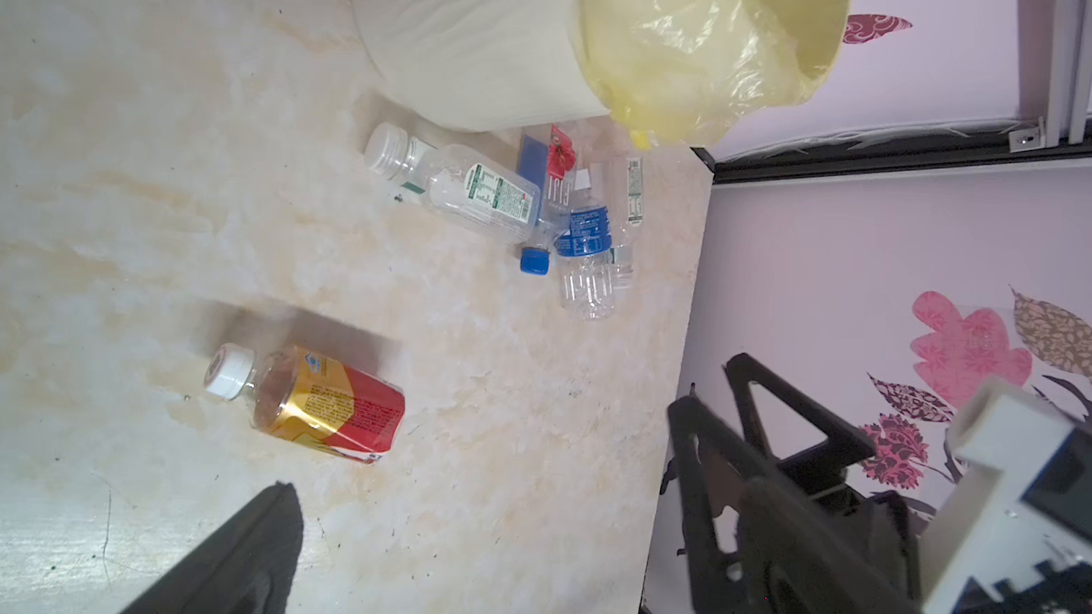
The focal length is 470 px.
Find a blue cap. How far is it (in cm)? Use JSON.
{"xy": [533, 255], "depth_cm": 48.7}
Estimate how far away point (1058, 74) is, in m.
0.483
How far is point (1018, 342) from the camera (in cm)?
56.6
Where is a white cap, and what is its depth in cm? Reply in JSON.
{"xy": [227, 374], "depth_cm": 29.3}
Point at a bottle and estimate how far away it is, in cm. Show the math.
Position in the image: (459, 180)
Endpoints: (372, 135), (535, 224)
Apparent size = √((535 − 372)² + (224 − 135)²) = 186 px
Real size ≈ 16.5 cm
Distance = focal length × real size / apparent size = 470 × 16.5 / 186 = 41.7 cm
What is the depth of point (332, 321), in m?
0.380
